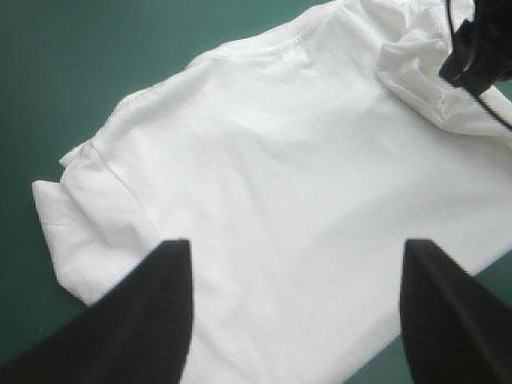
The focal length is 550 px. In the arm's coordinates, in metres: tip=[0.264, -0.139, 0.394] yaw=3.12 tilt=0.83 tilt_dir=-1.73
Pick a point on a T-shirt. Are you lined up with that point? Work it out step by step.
T-shirt: pixel (312, 144)
Spot straight below the gripper: (238, 367)
Gap right in the image ≈ 0.061 m
Gap up in the image ≈ 0.182 m
Image right, in the arm's axes = (cos(yaw), sin(yaw)) = (cos(3.12), sin(3.12)) = (-1.000, 0.022)
Image up, in the arm's axes = (-sin(yaw), cos(yaw)) = (-0.022, -1.000)
Move = gap right × image right + gap up × image up = 0.061 × (-1.000, 0.022) + 0.182 × (-0.022, -1.000) = (-0.065, -0.181) m
Goal = tip + move = (0.264, -0.139) + (-0.065, -0.181) = (0.199, -0.320) m
Distance to move = √((-0.065)² + (-0.181)²) = 0.192 m
Lined up (within 0.02 m)? 0.192 ≥ 0.02, so no
